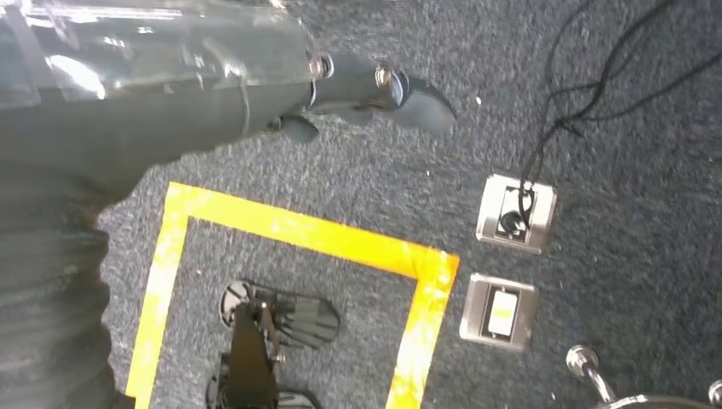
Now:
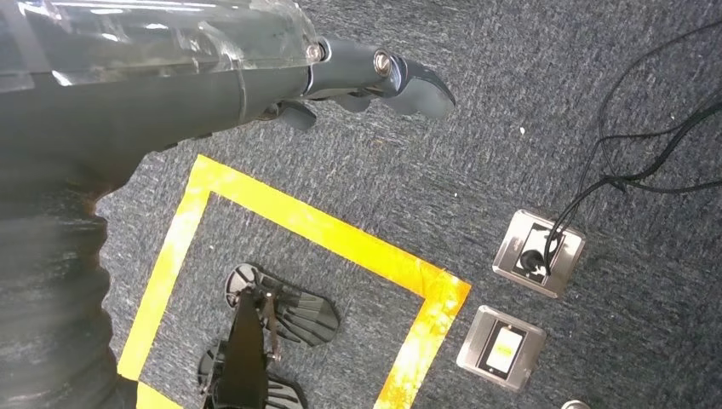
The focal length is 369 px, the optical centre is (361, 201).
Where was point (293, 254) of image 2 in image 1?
[281, 262]
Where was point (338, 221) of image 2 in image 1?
[320, 221]
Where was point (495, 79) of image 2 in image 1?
[445, 58]
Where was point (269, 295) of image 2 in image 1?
[264, 306]
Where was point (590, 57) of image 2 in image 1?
[527, 22]
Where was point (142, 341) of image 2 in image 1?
[143, 383]
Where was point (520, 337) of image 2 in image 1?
[515, 298]
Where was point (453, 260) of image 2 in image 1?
[437, 236]
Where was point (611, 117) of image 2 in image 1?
[557, 73]
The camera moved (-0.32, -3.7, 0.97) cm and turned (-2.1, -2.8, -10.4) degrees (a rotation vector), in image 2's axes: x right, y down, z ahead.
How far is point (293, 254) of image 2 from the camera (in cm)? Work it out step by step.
Same point in image 1: (281, 262)
Lens distortion: small
With the camera's turn undone = (281, 262) rotated by (2.1, 2.8, 10.4) degrees = (292, 234)
Disparity in y = 234 - 254 = -20 px
Pixels from centre = 234 - 201 = 33 px
Depth = (focal length * move down - pixels from centre * move ahead) / disparity = (369 * (-3.7) - 33 * 0.97) / (-20) = (-1365.3 - 32.01) / (-20) = -1397.31 / (-20) = 69.9 cm
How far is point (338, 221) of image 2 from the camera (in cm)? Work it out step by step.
Same point in image 1: (320, 221)
Lens distortion: small
With the camera's turn undone = (320, 221) rotated by (2.1, 2.8, 10.4) degrees = (336, 201)
Disparity in y = 201 - 221 = -20 px
Pixels from centre = 201 - 201 = 0 px
Depth = (focal length * move down - pixels from centre * move ahead) / disparity = (369 * (-3.7) - 0 * 0.97) / (-20) = (-1365.3 - 0) / (-20) = -1365.3 / (-20) = 68.3 cm
